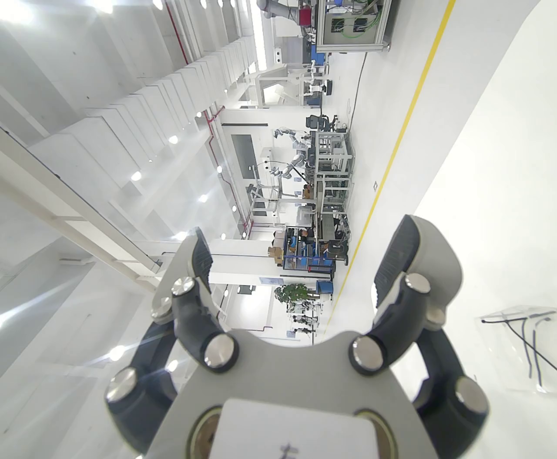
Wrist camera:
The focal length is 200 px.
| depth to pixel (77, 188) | 2.641 m |
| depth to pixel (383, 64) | 2.578 m |
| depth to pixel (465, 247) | 0.398 m |
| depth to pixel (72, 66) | 2.408 m |
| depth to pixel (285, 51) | 5.721 m |
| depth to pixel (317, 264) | 5.261 m |
